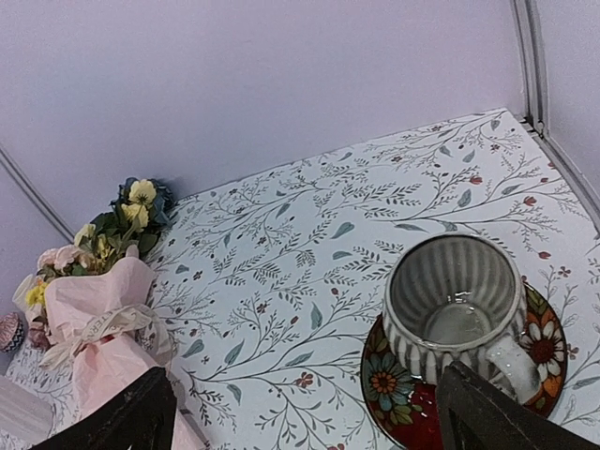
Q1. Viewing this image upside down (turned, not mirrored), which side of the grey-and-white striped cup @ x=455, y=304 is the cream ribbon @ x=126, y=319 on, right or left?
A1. right

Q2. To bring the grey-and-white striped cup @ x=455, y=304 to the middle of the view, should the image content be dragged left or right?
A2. left

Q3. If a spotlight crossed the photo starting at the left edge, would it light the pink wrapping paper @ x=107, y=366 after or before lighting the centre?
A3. before

